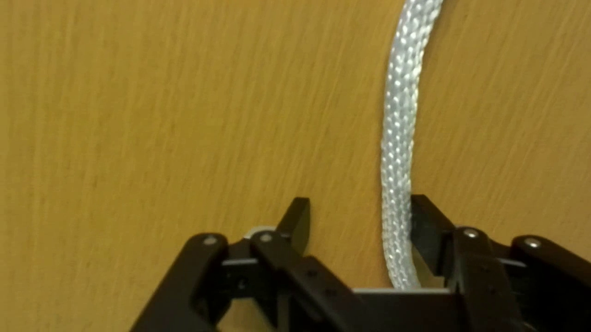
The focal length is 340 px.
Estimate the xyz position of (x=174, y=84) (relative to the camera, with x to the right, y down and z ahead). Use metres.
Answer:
(-0.049, -0.033, 0.135)

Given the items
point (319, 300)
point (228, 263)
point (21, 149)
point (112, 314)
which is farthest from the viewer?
point (112, 314)

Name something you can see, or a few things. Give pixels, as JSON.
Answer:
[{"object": "white rope", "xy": [397, 147]}]

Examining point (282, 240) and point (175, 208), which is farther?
point (175, 208)

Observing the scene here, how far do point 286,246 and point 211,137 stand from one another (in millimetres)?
59

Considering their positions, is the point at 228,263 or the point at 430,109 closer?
the point at 228,263

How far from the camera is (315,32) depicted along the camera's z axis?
0.441ft

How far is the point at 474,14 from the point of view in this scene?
0.456ft

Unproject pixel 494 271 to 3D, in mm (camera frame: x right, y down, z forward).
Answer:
(56, 29, 95)

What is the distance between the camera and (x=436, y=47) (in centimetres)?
14.2

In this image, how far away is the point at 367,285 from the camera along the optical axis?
17.5cm

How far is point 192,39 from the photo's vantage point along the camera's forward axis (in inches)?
5.14

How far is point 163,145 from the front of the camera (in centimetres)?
14.2

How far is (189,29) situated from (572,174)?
0.621 feet

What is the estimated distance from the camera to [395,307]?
89 mm

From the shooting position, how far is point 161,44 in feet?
0.427

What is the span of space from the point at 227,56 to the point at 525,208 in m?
0.160

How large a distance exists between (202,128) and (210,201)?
0.109ft
